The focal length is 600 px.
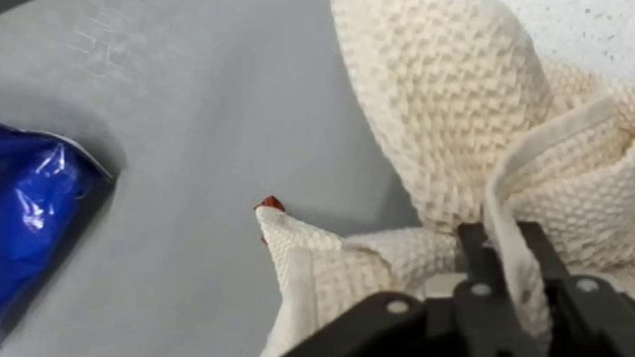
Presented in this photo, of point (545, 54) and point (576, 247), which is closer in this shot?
point (576, 247)

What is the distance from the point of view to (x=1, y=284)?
305 millimetres

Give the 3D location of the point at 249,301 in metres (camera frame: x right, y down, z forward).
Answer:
(-0.039, 0.071, 0.351)

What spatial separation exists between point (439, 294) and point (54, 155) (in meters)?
0.220

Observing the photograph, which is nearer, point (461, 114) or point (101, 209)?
point (461, 114)

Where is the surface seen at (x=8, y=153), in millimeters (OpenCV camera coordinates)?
(-136, -11, 286)

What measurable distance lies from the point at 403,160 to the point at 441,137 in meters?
0.013

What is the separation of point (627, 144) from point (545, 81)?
0.029 meters

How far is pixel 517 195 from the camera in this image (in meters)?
0.155

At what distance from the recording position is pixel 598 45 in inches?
11.85

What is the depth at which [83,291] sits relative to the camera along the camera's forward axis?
1.146 feet

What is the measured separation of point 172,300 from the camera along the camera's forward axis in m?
0.351

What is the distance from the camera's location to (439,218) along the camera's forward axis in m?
0.163

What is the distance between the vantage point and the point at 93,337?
0.360 metres

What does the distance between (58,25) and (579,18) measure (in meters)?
0.254

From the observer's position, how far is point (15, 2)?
0.297m

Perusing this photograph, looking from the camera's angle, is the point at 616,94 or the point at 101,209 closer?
the point at 616,94
